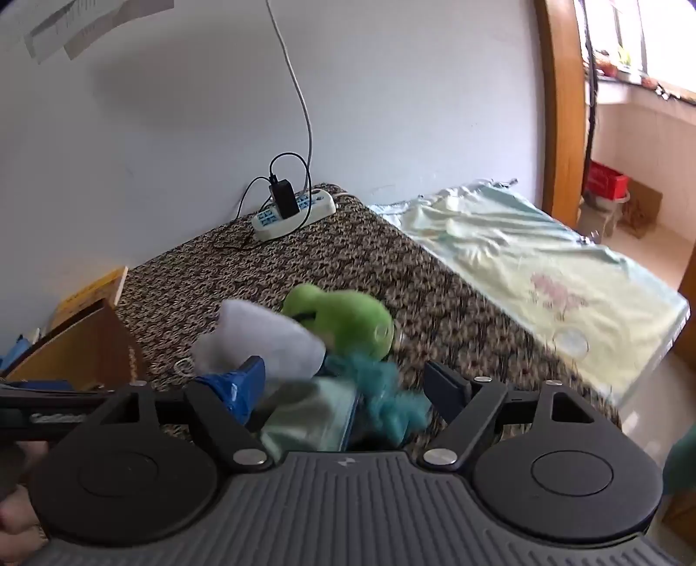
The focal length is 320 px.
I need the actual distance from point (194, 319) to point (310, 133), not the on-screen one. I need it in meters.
0.526 m
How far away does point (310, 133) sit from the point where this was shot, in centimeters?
73.6 cm
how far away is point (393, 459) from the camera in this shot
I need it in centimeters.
5.7 cm
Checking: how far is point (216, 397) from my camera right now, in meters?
0.079 m
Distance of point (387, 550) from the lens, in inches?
1.4 in
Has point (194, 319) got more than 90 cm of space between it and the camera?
no
